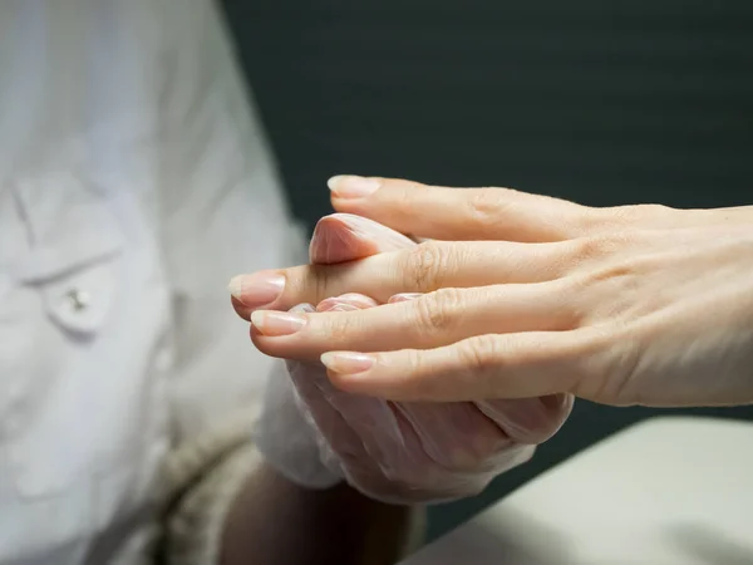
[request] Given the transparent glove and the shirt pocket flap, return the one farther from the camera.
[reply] The shirt pocket flap
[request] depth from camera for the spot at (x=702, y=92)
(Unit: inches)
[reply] 23.5 inches
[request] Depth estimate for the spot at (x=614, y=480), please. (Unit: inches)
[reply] 14.7 inches
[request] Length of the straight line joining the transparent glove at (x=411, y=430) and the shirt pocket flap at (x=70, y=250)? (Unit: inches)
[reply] 6.5 inches
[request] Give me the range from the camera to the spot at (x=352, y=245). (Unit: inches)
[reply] 14.1 inches
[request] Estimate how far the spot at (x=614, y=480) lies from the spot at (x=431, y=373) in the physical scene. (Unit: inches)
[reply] 3.4 inches
